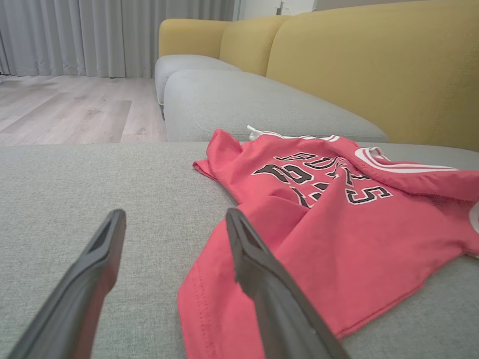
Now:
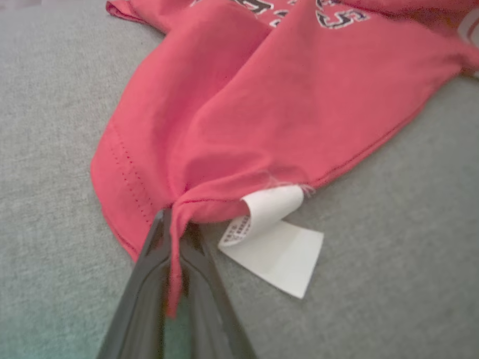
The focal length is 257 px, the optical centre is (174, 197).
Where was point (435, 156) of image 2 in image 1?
[429, 328]
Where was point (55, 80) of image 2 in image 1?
[158, 220]
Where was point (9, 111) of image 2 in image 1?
[129, 239]
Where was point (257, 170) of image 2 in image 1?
hidden
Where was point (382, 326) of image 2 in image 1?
out of view
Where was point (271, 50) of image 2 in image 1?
[304, 229]
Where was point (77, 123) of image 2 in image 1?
[171, 257]
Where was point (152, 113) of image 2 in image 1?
[223, 266]
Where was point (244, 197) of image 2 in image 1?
hidden
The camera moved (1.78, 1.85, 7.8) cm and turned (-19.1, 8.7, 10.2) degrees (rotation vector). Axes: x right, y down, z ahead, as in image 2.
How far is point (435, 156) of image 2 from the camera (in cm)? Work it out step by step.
Match in image 1: (429, 328)
Lens distortion: too large to triangulate
Depth ≈ 12.8 cm
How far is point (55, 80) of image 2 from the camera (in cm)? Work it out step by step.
Match in image 1: (158, 220)
Lens distortion: small
Corrected for the turn = (158, 220) rotated by (19.1, -8.7, -10.2) degrees = (114, 139)
Disparity in x = 114 − 55 = 59 px
Pixels from centre = 114 − 174 = -60 px
Depth = (focal length × move right − pixels from centre × move ahead) ÷ disparity = (257 × 1.78 − (-60) × 7.8) ÷ 59 = (457.46 − (-468)) ÷ 59 = 925.46 ÷ 59 = 15.7 cm
